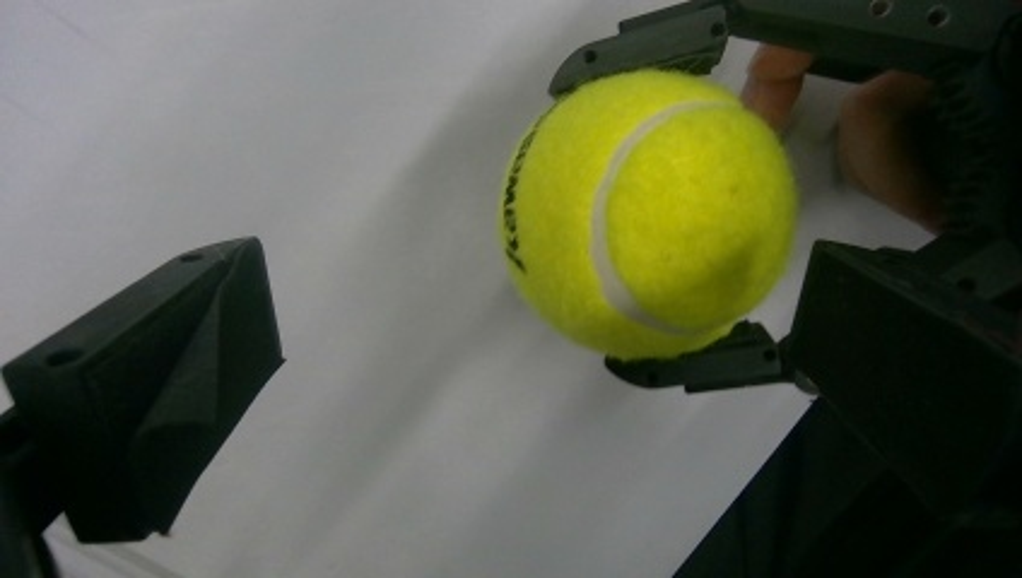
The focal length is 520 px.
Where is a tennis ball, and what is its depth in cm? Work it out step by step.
Pixel: (652, 203)
Edge pixels: (543, 316), (748, 112)
Size in pixels = sqrt((748 - 543)^2 + (316 - 112)^2) = 289 px
Physical size: about 5.4 cm
Depth = focal length * physical size / size in pixels = 520 * 5.4 / 289 = 9.7 cm
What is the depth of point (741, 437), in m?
0.206
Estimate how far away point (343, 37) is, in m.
0.173
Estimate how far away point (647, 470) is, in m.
0.203
